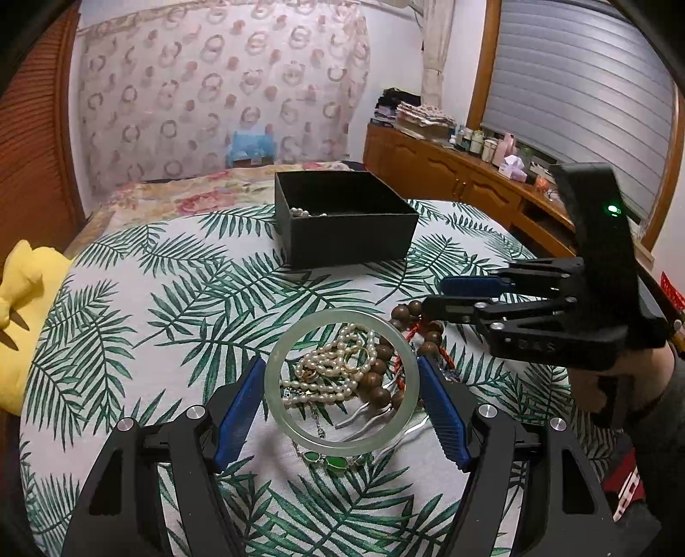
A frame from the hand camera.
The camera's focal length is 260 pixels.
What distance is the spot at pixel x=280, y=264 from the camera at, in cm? 25.2 centimetres.
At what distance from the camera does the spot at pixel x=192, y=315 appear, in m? 0.191 metres.
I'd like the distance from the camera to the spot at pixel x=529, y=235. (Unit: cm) 100.7 centimetres.
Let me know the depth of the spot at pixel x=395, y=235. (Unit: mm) 255 millimetres.
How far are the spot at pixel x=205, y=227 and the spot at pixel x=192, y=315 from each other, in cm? 14.5 centimetres.
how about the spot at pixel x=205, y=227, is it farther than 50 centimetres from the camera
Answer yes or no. No.
